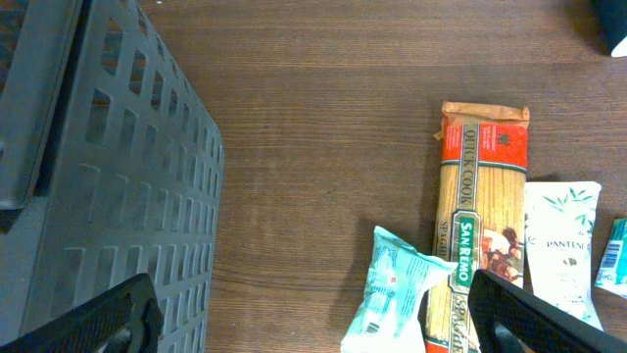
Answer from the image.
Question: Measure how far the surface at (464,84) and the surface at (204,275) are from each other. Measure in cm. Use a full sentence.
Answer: The Euclidean distance from the surface at (464,84) to the surface at (204,275) measures 37.1 cm.

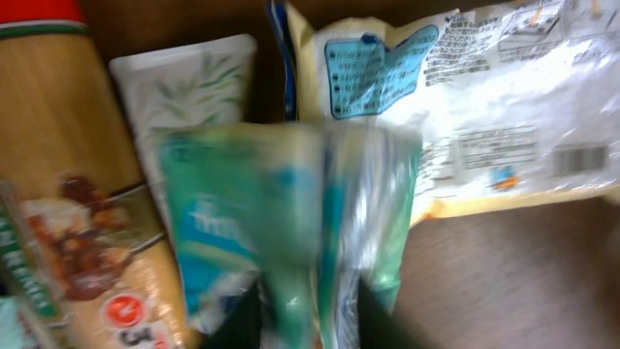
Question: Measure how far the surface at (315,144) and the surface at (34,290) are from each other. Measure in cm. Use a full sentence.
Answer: The Euclidean distance from the surface at (315,144) to the surface at (34,290) measures 15.5 cm.

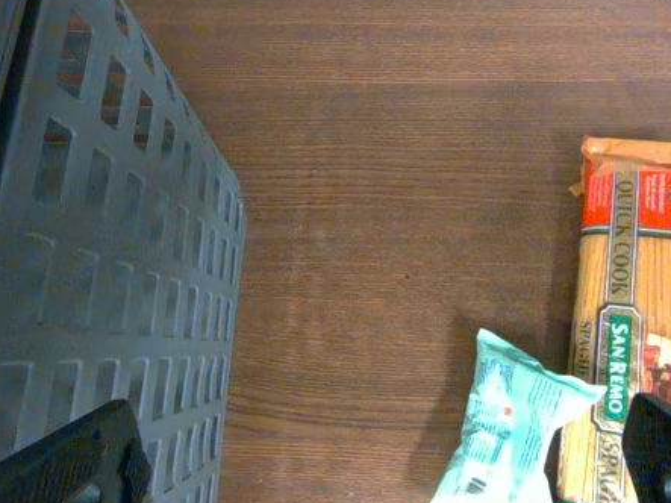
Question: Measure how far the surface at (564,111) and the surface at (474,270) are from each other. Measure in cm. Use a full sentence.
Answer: The Euclidean distance from the surface at (564,111) to the surface at (474,270) measures 14.7 cm.

